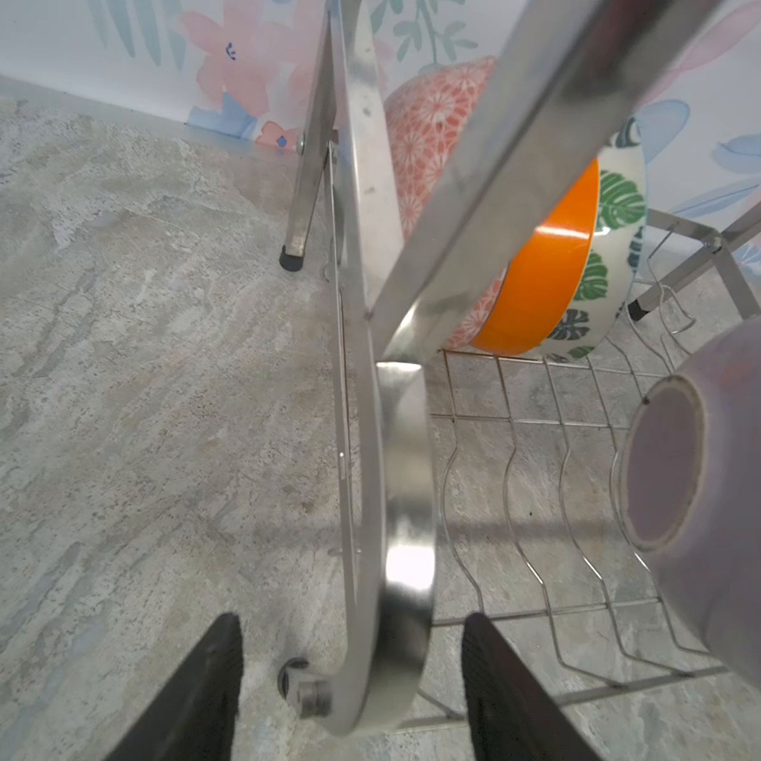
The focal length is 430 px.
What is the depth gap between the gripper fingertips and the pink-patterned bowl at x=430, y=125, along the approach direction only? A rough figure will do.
12cm
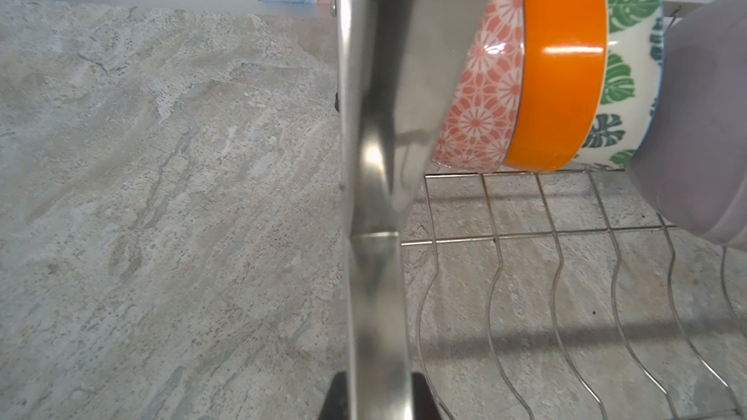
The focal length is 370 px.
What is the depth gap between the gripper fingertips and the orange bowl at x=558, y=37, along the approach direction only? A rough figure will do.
8cm
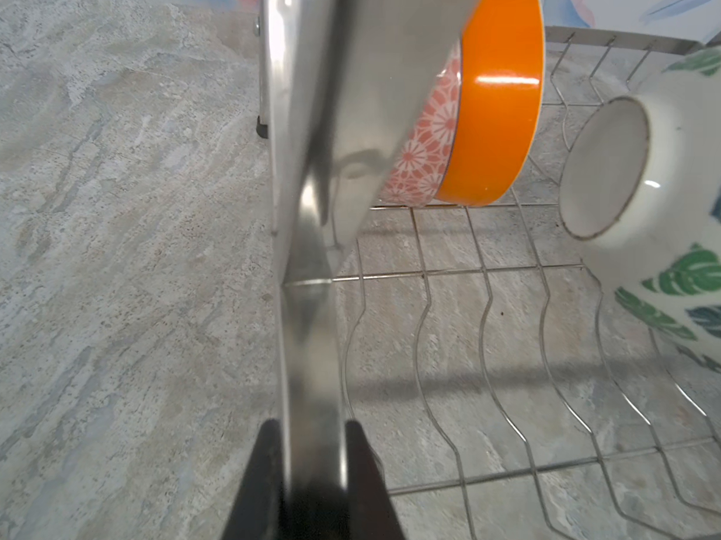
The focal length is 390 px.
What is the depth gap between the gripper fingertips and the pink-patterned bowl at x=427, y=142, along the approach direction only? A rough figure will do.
8cm
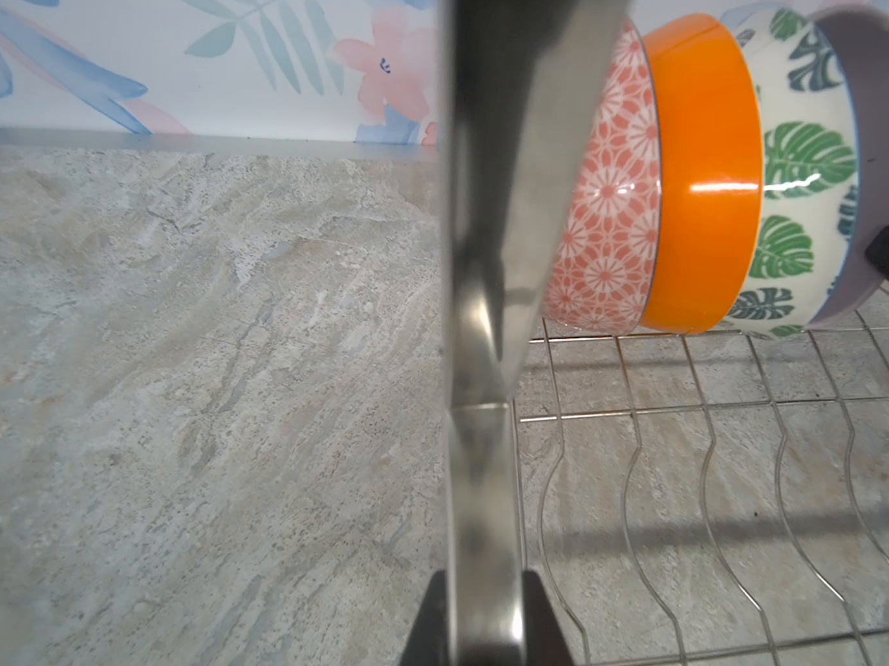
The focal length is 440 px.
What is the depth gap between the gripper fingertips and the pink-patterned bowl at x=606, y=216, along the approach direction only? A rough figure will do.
8cm
